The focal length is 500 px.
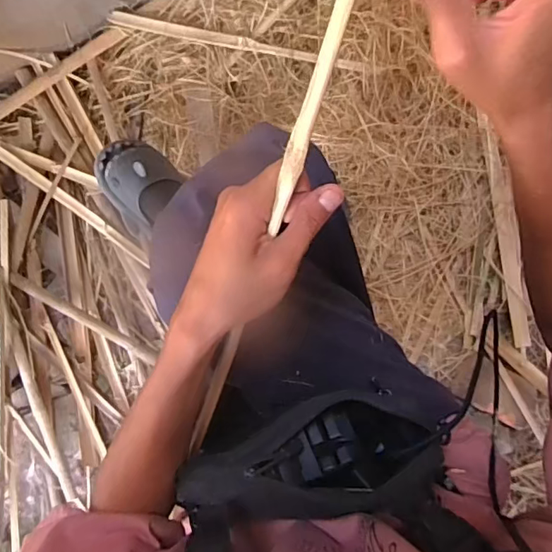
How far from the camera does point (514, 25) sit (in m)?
0.25

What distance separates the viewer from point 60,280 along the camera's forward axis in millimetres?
1006

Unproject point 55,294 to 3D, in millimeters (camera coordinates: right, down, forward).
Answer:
(-444, 38, 1002)

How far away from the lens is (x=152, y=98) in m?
1.01

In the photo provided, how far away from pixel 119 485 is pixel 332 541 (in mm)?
188

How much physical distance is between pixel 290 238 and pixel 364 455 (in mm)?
241

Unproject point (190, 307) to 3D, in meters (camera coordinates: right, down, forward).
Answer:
(-0.060, 0.022, 0.350)

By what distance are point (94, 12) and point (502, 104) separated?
0.93 meters

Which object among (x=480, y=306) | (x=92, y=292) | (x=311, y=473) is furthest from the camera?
(x=92, y=292)

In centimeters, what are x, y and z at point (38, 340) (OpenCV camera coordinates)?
(-46.0, 12.5, 96.5)

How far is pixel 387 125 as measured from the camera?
924 millimetres

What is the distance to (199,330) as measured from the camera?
349 mm

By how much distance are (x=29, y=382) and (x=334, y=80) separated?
2.677 ft

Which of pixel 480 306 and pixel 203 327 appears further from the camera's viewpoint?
pixel 480 306

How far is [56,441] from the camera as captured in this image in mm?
964

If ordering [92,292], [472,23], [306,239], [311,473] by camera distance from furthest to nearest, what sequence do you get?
[92,292]
[311,473]
[306,239]
[472,23]

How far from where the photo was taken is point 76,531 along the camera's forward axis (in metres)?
0.41

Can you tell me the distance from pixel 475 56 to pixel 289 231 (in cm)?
14.7

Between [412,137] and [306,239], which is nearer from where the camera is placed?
[306,239]

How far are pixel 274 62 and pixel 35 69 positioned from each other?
48.7cm

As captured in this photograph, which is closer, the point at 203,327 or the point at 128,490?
the point at 203,327

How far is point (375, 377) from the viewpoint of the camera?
18.65 inches

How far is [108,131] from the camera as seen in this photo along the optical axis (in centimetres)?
101.7
